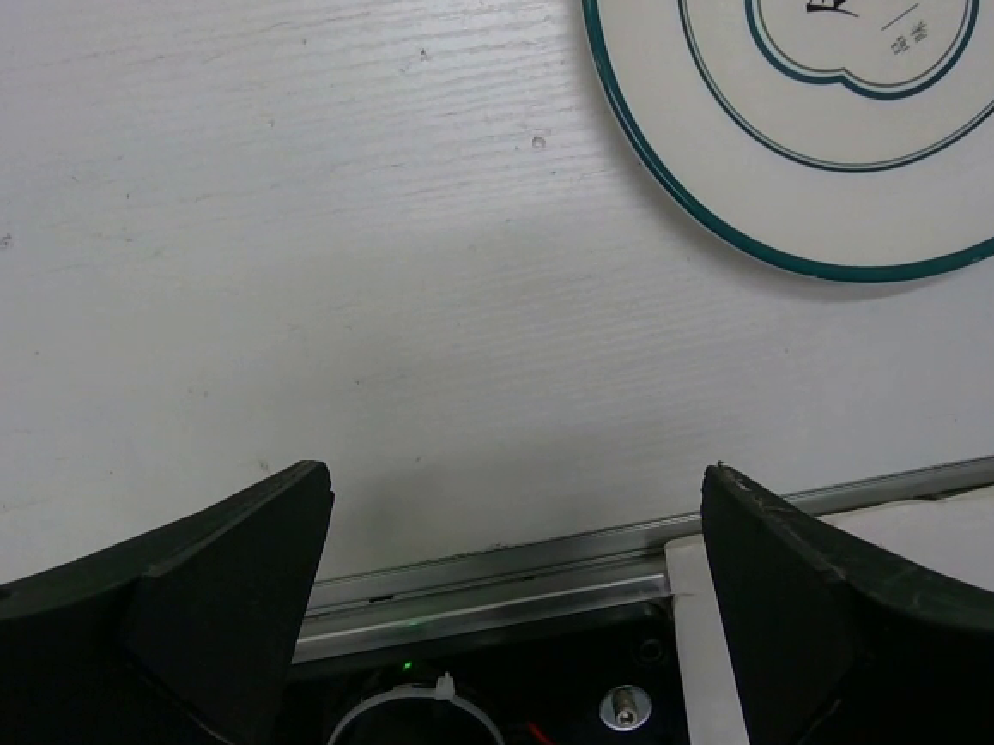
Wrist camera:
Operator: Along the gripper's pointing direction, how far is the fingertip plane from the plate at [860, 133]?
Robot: 4.7 in.
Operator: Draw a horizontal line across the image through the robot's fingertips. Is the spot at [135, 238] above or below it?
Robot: Above.
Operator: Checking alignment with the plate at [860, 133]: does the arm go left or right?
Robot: Right.
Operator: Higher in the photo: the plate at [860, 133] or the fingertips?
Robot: The plate at [860, 133].
